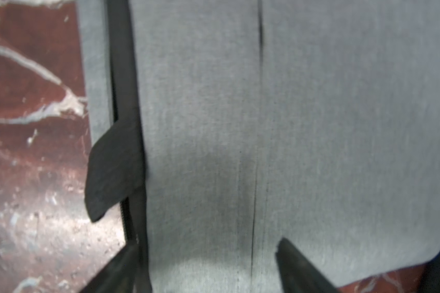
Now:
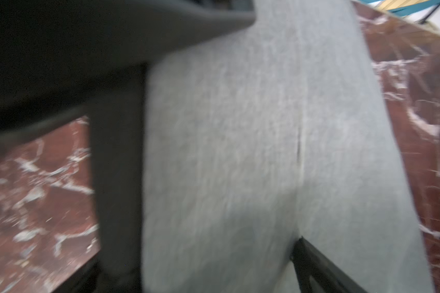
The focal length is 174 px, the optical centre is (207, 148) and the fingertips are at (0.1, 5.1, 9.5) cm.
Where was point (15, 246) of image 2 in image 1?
out of view
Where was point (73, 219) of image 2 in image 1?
[1, 97]
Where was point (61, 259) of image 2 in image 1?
out of view
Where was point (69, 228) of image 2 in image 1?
out of view
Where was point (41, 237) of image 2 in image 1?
out of view
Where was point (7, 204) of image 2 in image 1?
out of view
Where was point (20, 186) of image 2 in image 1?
out of view
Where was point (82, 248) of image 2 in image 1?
[19, 139]
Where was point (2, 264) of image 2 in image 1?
out of view
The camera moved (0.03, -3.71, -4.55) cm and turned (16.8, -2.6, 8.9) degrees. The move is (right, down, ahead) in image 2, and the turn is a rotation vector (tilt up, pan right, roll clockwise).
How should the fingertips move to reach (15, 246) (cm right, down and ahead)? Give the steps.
Match in image 1: out of view, so can't triangulate
Depth ~ 14.5 cm
Right of the camera ~ -16.0 cm
Down from the camera ~ 7.6 cm
Offset = (right, down, depth) - fingertips = (-16.0, 7.6, 14.5) - (0.1, 5.1, 9.5) = (-16.1, 2.5, 5.0) cm
If I closed now, would that point be between the fingertips? no
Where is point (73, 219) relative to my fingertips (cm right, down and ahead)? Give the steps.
Match in image 1: (1, 97)
Lens distortion: small
Without the rotation = (1, 97) rotated by (-16.8, 2.6, -8.9) degrees = (21, 180)
Disparity in x = 21 - 73 = -52 px
Pixels from centre = 21 - 207 = -186 px
Depth = (focal length * move right - pixels from centre * move ahead) / disparity = (174 * 0.03 - (-186) * (-4.55)) / (-52) = (5.22 - 846.3) / (-52) = -841.08 / (-52) = 16.2 cm
Right of the camera ~ -12.5 cm
Down from the camera ~ 6.1 cm
Offset = (right, down, depth) - fingertips = (-12.5, 6.1, 16.2) - (0.1, 5.1, 9.5) = (-12.6, 1.0, 6.7) cm
If I closed now, would that point be between the fingertips? no
